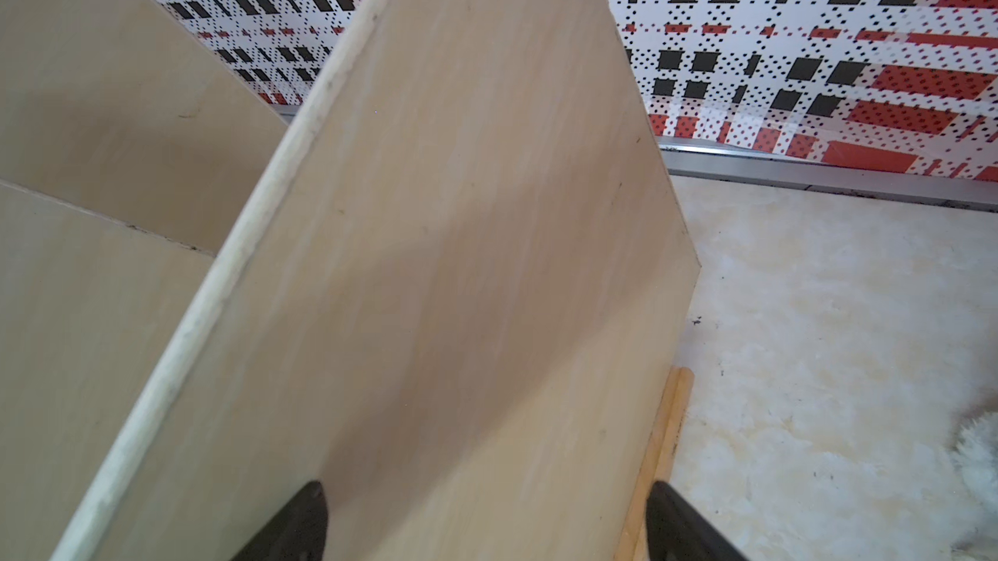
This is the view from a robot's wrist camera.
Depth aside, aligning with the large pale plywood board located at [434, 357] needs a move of 0.6 inches to the left and 0.6 inches up.
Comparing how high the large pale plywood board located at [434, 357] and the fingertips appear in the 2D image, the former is higher.
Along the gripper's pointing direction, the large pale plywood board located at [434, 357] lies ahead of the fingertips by 1.4 inches.
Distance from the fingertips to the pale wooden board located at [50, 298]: 9.6 inches.
